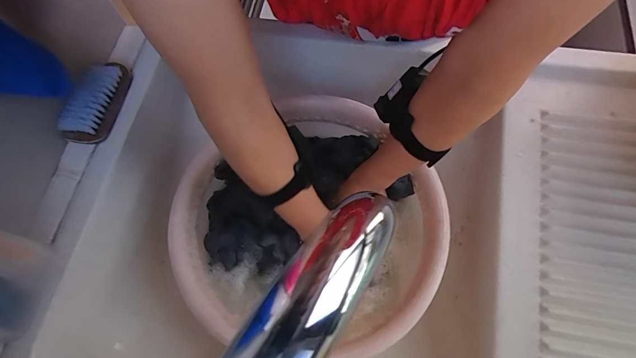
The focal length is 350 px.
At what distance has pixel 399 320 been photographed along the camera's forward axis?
41.9 centimetres

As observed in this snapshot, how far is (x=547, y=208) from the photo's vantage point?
0.43 metres

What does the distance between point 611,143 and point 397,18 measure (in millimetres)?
368

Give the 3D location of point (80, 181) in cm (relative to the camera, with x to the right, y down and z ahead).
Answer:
(-31.2, 0.3, 45.4)

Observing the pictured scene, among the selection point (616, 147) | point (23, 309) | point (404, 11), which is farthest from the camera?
point (616, 147)

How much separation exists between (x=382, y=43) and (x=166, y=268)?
486 mm

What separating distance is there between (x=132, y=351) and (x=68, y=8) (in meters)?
0.46

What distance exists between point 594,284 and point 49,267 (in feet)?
2.05

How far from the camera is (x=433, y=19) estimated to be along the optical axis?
26.7 cm

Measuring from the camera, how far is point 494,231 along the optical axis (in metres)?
0.50

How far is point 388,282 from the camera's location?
0.48 m

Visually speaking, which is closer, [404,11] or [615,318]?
[404,11]

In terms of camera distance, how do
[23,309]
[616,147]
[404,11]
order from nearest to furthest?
[404,11] < [23,309] < [616,147]

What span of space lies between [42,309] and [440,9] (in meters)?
0.50

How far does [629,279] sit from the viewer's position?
0.40 meters

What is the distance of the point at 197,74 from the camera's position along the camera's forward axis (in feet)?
0.89

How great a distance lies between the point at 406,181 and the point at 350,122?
0.12 meters

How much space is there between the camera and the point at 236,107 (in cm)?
30.9

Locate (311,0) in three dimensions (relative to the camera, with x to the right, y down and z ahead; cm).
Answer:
(-0.6, -14.8, 28.4)

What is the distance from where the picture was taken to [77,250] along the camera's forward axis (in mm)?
420

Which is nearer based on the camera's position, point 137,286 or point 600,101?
point 600,101

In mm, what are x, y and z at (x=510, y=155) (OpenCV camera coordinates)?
(253, -32, 453)

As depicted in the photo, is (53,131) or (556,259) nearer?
(556,259)
